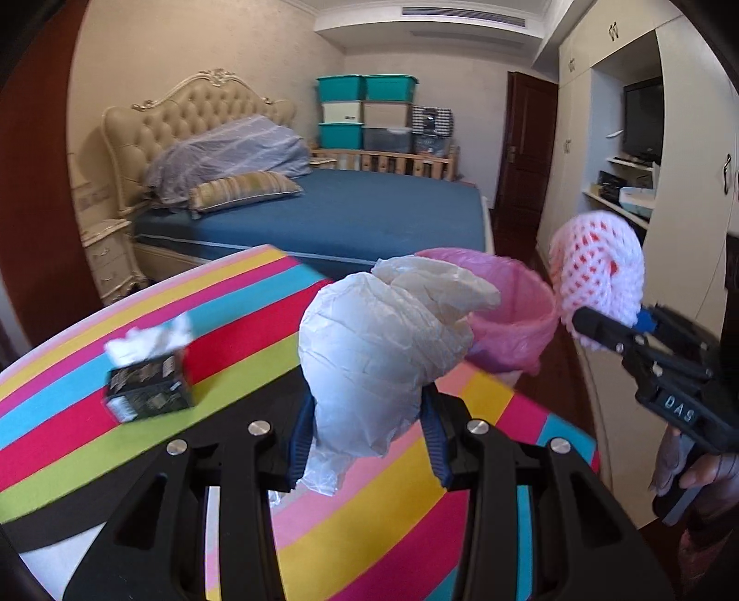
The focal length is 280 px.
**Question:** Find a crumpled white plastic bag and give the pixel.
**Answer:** [384, 352]

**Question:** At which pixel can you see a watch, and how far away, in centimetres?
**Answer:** No watch in view, so I can't say.

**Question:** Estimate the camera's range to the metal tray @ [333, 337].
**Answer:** I can't tell, because I don't see any metal tray.

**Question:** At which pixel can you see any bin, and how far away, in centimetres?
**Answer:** [517, 315], 44.7 centimeters

